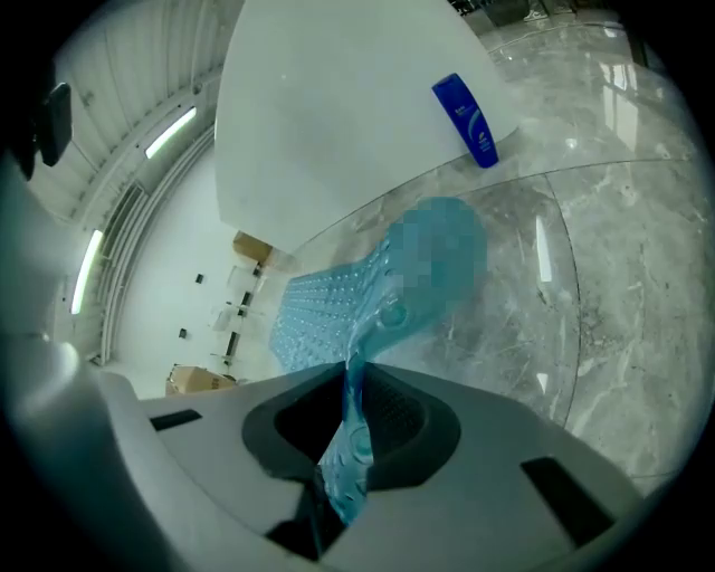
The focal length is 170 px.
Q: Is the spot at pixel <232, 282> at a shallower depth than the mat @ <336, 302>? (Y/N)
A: N
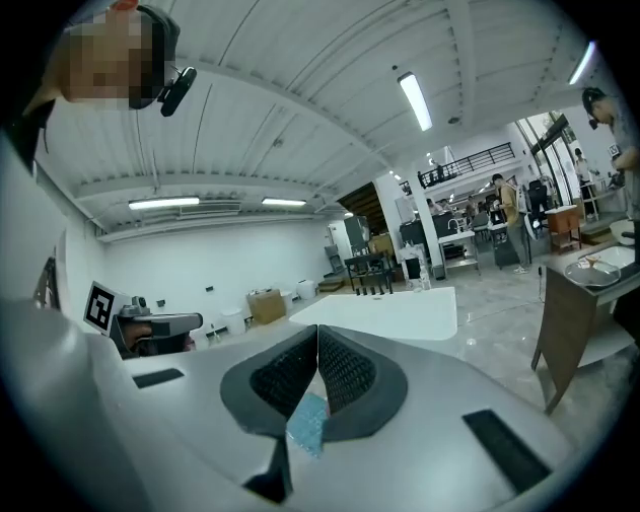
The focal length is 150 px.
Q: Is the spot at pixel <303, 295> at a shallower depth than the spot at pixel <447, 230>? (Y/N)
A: N
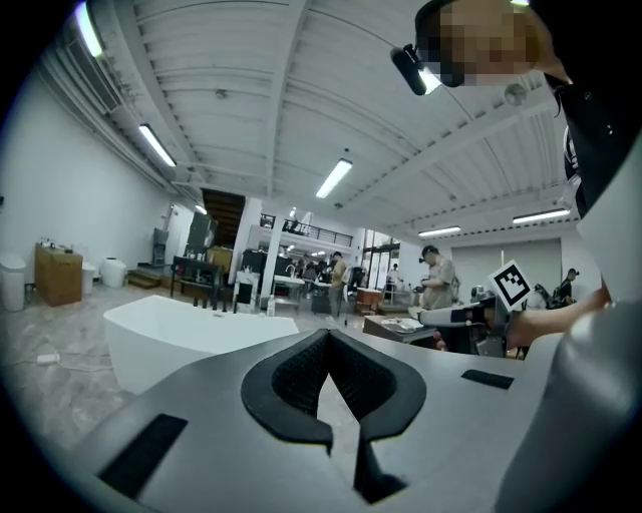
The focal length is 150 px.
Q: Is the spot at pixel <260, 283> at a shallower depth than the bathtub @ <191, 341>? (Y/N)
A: N
